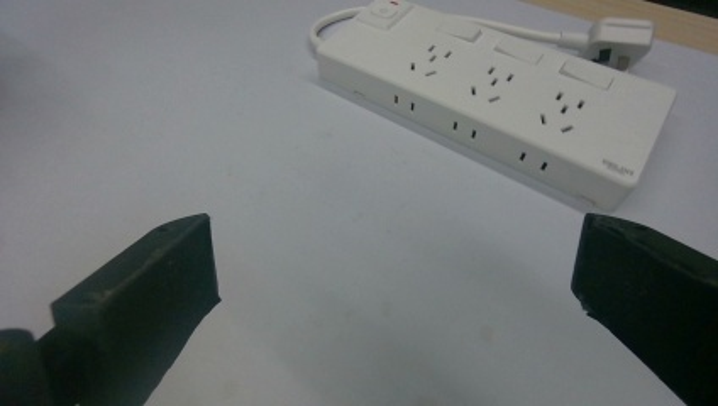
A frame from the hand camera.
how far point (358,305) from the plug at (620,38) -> Somewhere around 23.5 centimeters.
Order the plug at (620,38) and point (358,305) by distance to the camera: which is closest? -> Point (358,305) is in front.
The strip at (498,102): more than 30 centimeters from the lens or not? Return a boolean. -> false
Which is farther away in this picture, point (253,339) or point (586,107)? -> The farther one is point (586,107).
